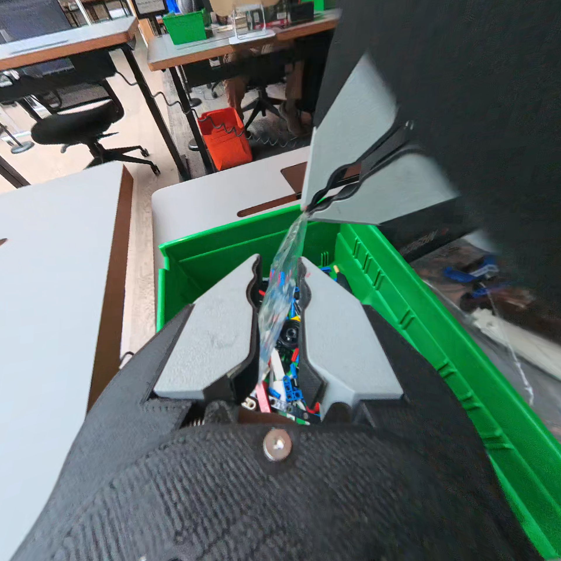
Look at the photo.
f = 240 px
which nearer the grey table seen at [212, 194] or the green bin seen at [425, 318]	The green bin.
sensor-to-black wheel seen at [288, 332] distance	0.268 m.
depth at the orange container seen at [224, 139]	1.679 m.
shallower of the surface at [428, 332] and the black chair seen at [76, 127]	The surface at [428, 332].
the orange container seen at [224, 139] to the grey table seen at [212, 194] dist	1.491 m.
range to the surface at [153, 142]	2.323 m.
